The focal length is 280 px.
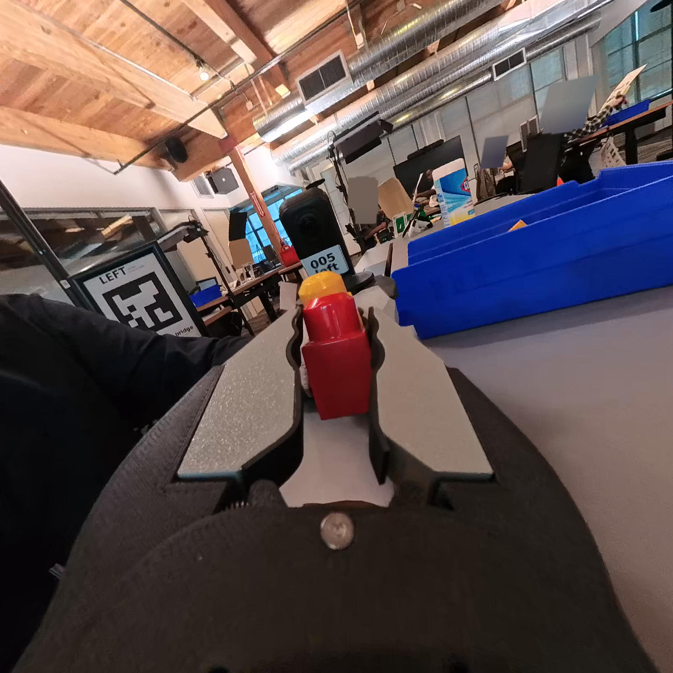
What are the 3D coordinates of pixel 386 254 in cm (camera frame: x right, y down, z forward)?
(22.8, -37.2, 127.8)

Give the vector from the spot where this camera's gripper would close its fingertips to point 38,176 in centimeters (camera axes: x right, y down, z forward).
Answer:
(-329.7, -175.6, 297.1)

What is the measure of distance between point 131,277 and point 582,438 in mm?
965

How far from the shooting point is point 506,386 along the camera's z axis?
0.783ft

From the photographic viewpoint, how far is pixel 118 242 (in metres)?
4.110

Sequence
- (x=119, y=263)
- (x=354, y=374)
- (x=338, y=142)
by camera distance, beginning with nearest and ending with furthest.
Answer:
(x=354, y=374) < (x=119, y=263) < (x=338, y=142)

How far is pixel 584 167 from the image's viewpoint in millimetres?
3419

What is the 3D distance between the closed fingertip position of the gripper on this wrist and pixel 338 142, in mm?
1698

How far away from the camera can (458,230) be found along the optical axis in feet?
1.571

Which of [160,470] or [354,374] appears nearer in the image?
[160,470]

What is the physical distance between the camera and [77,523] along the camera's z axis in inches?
11.05

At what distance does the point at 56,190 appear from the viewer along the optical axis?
3.252 meters

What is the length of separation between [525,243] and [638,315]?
0.374 ft

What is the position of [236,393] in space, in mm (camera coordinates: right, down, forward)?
(-29, 17, 83)

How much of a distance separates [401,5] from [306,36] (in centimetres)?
139.0

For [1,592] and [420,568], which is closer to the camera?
[420,568]

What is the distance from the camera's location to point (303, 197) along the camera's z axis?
233mm

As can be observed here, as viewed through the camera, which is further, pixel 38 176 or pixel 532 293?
pixel 38 176

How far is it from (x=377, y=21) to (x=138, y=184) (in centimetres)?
397.7

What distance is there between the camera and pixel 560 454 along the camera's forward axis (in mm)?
170

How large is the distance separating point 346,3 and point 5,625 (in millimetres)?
4928

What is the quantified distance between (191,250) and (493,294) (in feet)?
15.451

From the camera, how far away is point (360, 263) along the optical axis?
1.318 meters

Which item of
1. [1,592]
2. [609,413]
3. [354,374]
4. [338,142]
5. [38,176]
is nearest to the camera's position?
[354,374]

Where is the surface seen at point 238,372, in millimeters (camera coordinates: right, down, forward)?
(-32, 12, 91)

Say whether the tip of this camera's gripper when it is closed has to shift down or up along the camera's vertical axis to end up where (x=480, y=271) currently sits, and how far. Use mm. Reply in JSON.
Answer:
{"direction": "up", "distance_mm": 57}

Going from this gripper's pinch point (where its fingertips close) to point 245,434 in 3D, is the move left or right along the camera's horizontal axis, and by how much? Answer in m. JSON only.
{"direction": "left", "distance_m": 0.022}
